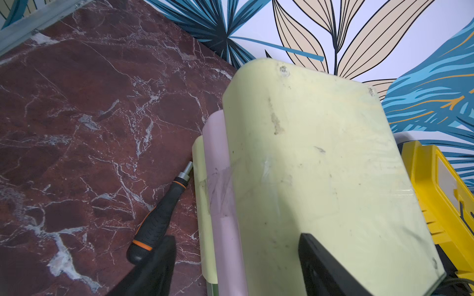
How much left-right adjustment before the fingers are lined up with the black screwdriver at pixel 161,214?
Estimate: 110 millimeters to the left.
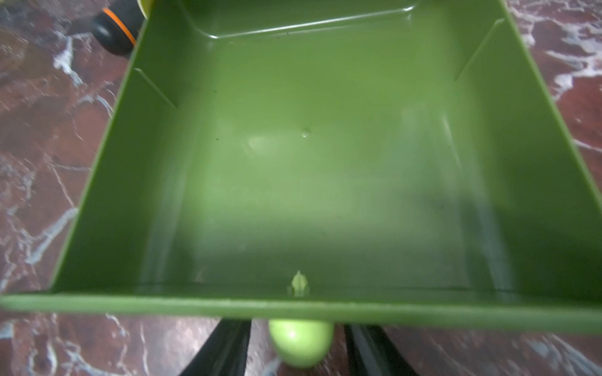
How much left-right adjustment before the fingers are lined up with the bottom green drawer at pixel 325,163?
Estimate: 17 millimeters to the right.
